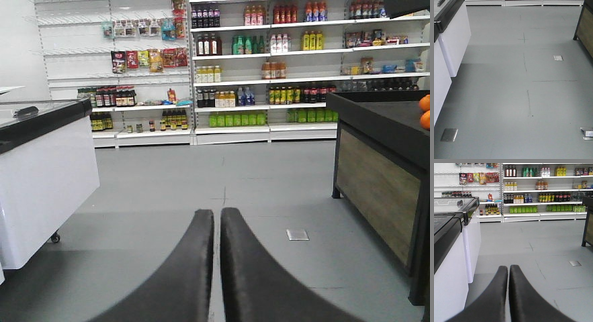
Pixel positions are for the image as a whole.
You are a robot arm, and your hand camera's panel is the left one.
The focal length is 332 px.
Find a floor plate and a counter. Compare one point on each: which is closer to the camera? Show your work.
Floor plate: pixel (297, 235), depth ≈ 192.8 cm
Counter: pixel (376, 174), depth ≈ 166.9 cm
Depths: 166.9 < 192.8
Closer: counter
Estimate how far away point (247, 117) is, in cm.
399.9
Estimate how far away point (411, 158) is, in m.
1.22
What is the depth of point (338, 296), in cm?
144.6
